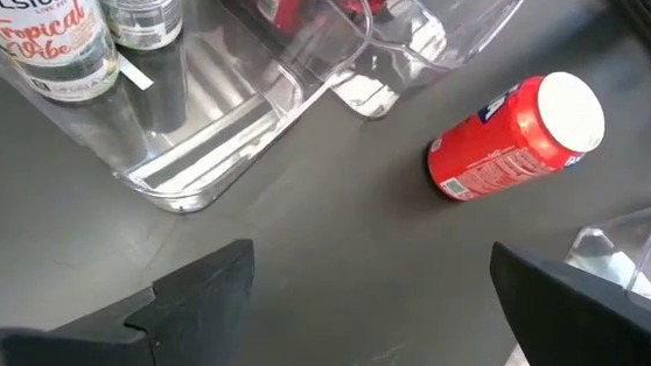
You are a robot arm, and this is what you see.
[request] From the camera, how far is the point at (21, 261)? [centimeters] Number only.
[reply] 23.2
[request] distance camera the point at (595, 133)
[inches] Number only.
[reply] 9.1
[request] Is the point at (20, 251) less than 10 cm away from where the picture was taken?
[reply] No
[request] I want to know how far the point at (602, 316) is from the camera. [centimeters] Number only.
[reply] 6.5
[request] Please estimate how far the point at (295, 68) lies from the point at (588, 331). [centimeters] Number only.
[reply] 29.3
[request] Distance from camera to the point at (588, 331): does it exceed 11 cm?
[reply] No
